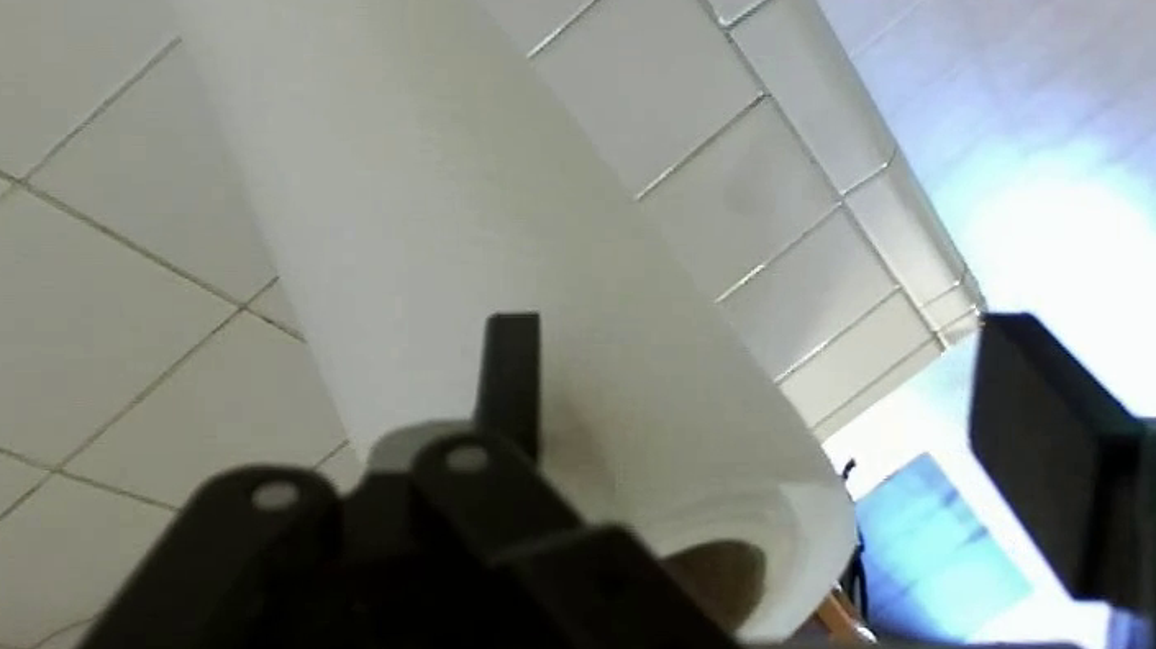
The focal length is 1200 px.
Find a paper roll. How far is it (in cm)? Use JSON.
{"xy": [441, 204], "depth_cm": 19.8}
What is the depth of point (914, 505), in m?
3.320
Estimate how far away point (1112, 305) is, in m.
3.081
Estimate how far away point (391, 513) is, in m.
0.121
